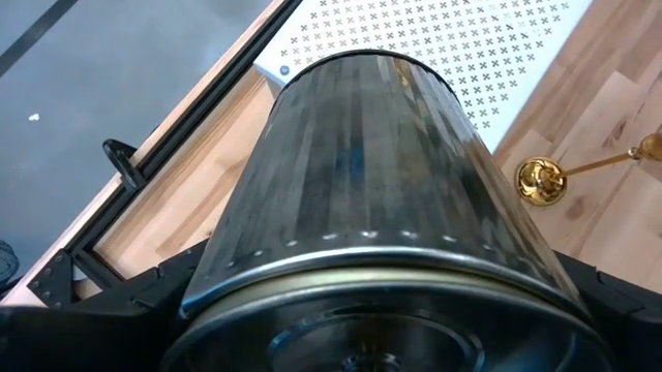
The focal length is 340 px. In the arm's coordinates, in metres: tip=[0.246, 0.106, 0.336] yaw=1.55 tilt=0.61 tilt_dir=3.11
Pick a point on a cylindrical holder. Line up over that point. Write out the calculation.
Cylindrical holder: pixel (362, 186)
Spot straight below the gripper: (364, 247)
Offset right in the image: about -0.004 m
Offset up in the image: about 0.008 m
Image right, in the arm's axes = (cos(yaw), sin(yaw)) = (cos(1.55), sin(1.55)) = (0.021, 1.000)
Image up, in the arm's axes = (-sin(yaw), cos(yaw)) = (-1.000, 0.021)
Move = offset right * image right + offset up * image up = -0.004 * (0.021, 1.000) + 0.008 * (-1.000, 0.021) = (-0.008, -0.004) m
New position = tip + move = (0.246, 0.106) + (-0.008, -0.004) = (0.238, 0.102) m
Length of the move = sqrt((-0.008)^2 + (-0.004)^2) = 0.009 m
Lined up before moving (within 0.02 m)? 0.009 < 0.02, so yes
